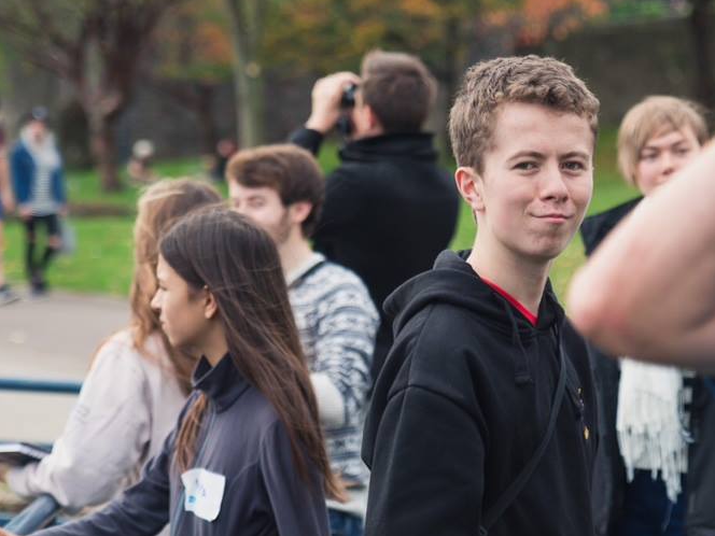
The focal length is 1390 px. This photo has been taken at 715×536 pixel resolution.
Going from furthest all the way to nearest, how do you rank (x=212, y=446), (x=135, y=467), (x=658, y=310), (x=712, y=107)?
(x=712, y=107) > (x=135, y=467) > (x=212, y=446) > (x=658, y=310)

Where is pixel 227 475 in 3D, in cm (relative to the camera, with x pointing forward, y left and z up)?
(326, 30, -49)

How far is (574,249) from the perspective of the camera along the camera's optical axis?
4478 millimetres

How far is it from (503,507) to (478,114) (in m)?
0.79

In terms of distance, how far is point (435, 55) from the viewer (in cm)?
3836

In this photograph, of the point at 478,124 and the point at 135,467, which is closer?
the point at 478,124

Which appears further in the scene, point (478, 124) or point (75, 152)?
point (75, 152)

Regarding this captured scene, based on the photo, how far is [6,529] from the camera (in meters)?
3.45

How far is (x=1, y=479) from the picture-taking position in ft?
13.0

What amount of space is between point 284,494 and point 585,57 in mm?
37635

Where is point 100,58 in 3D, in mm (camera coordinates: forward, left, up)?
(37697, 6876, 5618)

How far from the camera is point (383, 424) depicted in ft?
8.52

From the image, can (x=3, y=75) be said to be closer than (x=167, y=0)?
No

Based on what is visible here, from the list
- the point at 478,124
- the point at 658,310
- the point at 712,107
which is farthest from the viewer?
the point at 712,107

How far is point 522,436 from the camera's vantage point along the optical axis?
103 inches

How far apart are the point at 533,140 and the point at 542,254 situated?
0.23 meters

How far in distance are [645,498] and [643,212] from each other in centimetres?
255

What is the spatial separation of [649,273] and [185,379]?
258cm

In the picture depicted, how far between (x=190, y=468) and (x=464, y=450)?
111 cm

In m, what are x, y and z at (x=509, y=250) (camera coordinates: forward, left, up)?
(2.72, -0.30, 0.03)

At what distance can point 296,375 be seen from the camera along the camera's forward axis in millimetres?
3403

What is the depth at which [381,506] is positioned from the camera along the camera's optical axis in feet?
8.35

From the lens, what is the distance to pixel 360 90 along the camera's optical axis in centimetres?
514
